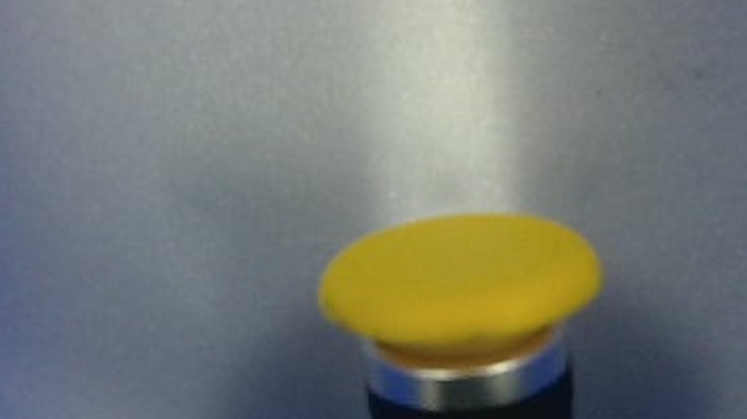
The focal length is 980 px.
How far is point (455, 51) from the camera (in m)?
0.158
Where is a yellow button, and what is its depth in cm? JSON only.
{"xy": [449, 285], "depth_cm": 13.6}
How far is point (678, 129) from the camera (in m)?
0.161
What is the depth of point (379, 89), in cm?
16.0
